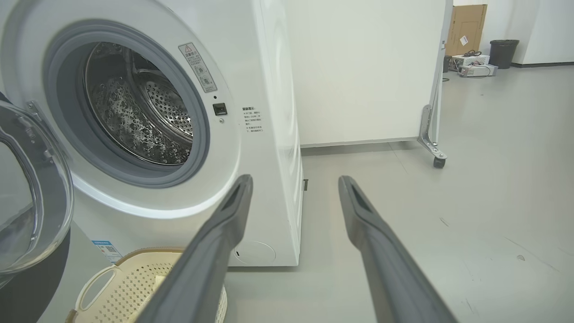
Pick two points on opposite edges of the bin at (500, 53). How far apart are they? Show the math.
Real size ~ 23.2 cm
Edge pixels: (489, 53), (514, 54)
Apparent size = sqrt((514 - 489)**2 + (54 - 53)**2) = 25 px
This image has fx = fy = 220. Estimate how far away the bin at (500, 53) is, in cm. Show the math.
Depth = focal length * real size / apparent size = 220 * 23.2 / 25 = 204.2 cm
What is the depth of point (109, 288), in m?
0.47
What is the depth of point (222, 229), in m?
0.07
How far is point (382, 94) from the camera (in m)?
0.91
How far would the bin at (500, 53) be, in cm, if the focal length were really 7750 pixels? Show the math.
Depth = focal length * real size / apparent size = 7750 * 23.2 / 25 = 7192.0 cm
